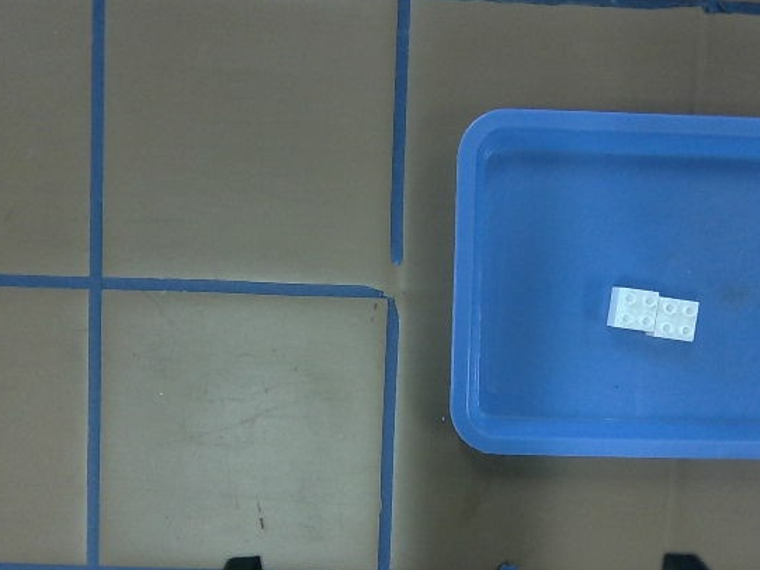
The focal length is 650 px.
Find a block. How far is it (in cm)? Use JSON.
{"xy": [631, 308], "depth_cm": 51.8}
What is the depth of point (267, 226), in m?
0.529
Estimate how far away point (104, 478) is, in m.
0.539
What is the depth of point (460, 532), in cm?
54.7
